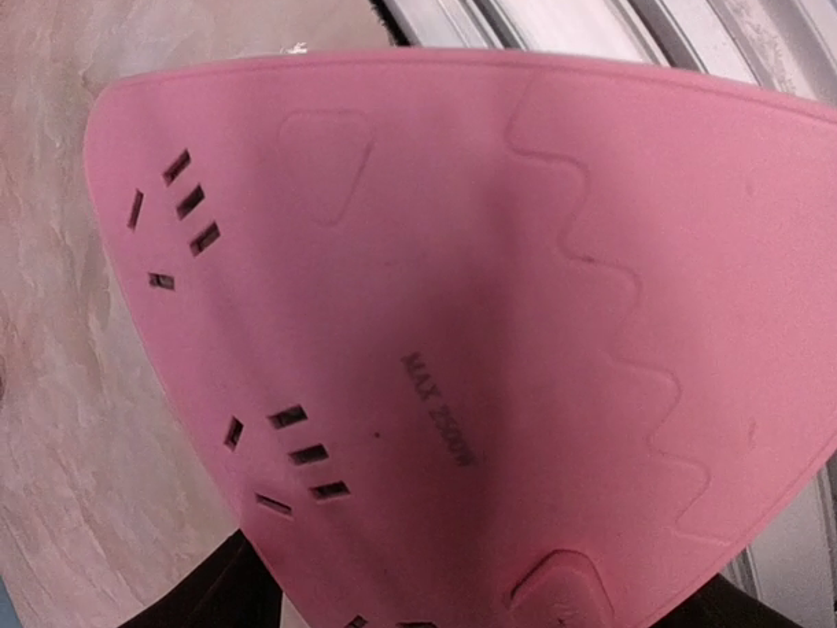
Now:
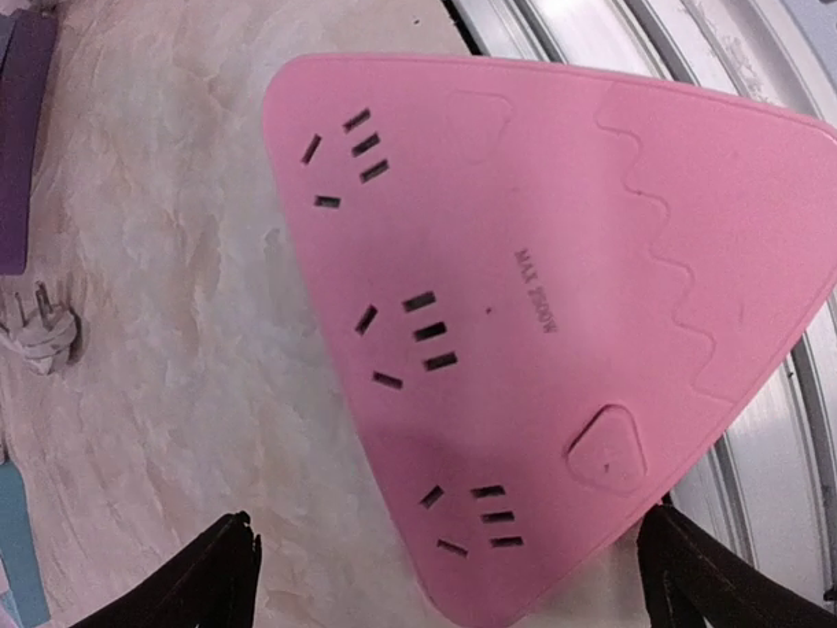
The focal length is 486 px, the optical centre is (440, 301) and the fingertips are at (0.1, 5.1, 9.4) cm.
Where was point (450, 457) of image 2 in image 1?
[366, 591]
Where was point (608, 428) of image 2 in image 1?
[559, 582]
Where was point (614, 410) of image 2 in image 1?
[564, 562]
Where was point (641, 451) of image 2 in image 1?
[607, 598]
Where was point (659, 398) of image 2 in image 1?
[628, 536]
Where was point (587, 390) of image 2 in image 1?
[526, 532]
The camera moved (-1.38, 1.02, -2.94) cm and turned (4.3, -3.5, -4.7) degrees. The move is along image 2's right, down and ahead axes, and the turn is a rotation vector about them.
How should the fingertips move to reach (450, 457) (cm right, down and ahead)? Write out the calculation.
Match in image 1: (366, 591)
Lens distortion: too large to triangulate
Estimated depth: about 9.7 cm
Right of the camera = (x - centre x) * depth / focal length = (450 - 440) * 9.7 / 486 = 0.2 cm
Down from the camera = (y - centre y) * depth / focal length = (457 - 301) * 9.7 / 486 = 3.1 cm
From the fingertips = (right, down, depth) - fingertips = (0.2, 3.1, 9.7) - (0.1, 5.1, 9.4) = (0.1, -2.0, 0.3) cm
Between the fingers? maybe
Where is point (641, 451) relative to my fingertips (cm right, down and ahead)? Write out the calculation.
Match in image 1: (607, 598)
Lens distortion: too large to triangulate
Estimated depth: about 7.8 cm
Right of the camera: about 3.5 cm
Down from the camera: about 2.7 cm
From the fingertips = (right, down, depth) - fingertips = (3.5, 2.7, 7.8) - (0.1, 5.1, 9.4) = (3.4, -2.4, -1.6) cm
Between the fingers? no
